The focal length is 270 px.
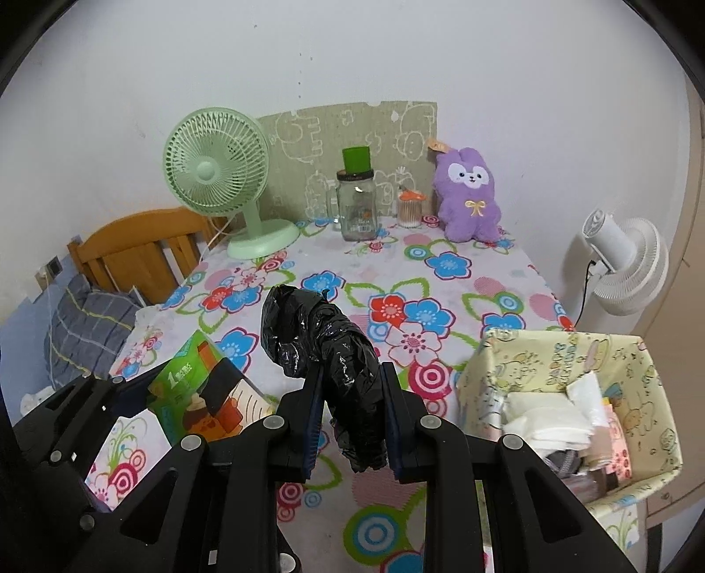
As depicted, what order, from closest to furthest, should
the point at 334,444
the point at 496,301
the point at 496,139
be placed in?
the point at 334,444
the point at 496,301
the point at 496,139

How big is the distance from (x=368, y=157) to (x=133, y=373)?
0.554 metres

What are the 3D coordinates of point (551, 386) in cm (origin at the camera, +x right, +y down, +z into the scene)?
(19.4, 8.2, 20.1)

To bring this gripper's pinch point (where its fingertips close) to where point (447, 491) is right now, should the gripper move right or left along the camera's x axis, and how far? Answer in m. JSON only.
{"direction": "right", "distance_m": 0.022}

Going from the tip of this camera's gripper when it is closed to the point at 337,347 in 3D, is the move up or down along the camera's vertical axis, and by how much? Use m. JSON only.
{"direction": "up", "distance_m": 0.019}

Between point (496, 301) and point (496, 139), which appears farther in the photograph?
point (496, 139)

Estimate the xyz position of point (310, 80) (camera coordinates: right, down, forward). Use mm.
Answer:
(-88, -493, 450)

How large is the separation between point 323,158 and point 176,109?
446mm

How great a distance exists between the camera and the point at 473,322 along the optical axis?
1.112 ft

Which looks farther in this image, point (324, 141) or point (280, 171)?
point (280, 171)

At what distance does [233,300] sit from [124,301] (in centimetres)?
72.7

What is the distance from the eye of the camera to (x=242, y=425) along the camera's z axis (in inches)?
3.96

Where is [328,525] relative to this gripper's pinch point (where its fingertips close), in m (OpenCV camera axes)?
(-0.019, 0.151, 0.042)

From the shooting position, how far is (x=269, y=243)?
55.2cm

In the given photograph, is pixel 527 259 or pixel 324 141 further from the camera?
pixel 324 141

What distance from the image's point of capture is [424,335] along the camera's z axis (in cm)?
33.2

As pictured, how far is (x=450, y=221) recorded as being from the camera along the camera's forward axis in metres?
0.502

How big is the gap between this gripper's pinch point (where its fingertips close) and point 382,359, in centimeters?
18.7

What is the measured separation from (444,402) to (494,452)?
0.205m

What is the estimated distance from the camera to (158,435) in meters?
0.238

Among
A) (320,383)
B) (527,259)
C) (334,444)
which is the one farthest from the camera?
(527,259)

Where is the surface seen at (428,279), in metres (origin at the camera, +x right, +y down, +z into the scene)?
(0.125, -0.037, 0.423)

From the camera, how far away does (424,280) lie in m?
0.420

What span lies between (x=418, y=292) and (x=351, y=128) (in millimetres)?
409

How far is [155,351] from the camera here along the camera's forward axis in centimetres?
35.0

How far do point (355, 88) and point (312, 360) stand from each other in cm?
60.2

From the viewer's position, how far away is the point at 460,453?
6.2 centimetres
